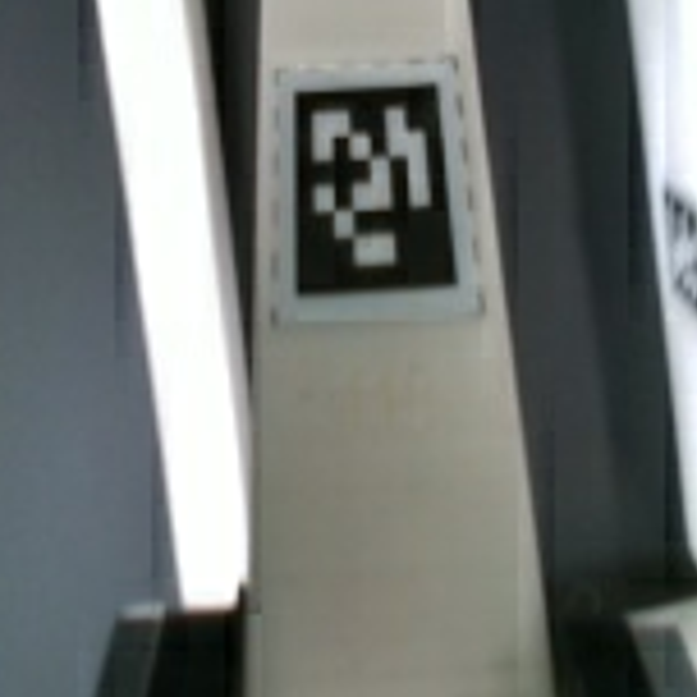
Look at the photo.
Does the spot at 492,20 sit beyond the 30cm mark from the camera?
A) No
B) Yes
A)
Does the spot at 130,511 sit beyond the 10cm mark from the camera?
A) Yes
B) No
A)
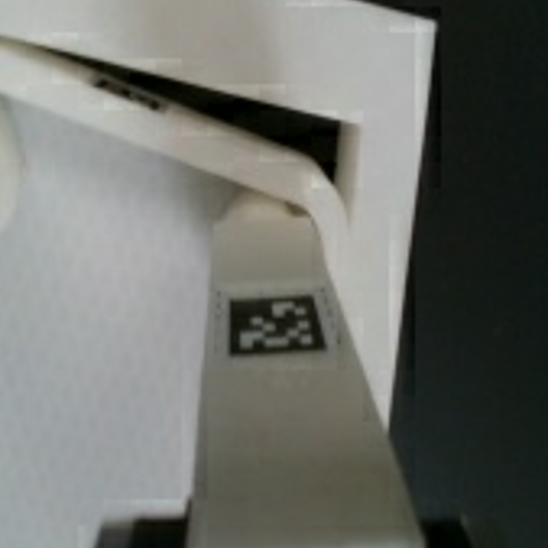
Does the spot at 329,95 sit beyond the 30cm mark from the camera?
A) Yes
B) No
B)
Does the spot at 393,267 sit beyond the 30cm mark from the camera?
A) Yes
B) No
B)
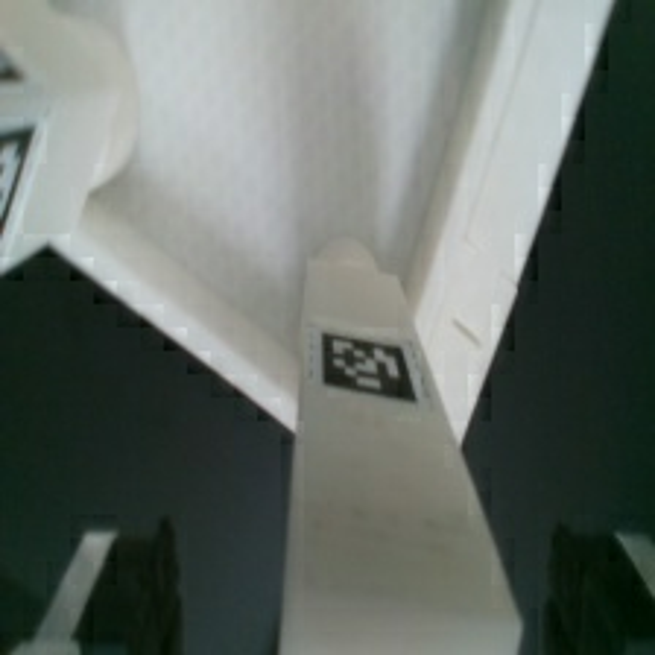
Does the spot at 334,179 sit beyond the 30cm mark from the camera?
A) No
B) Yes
A)
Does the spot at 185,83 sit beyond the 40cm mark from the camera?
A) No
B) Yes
A)
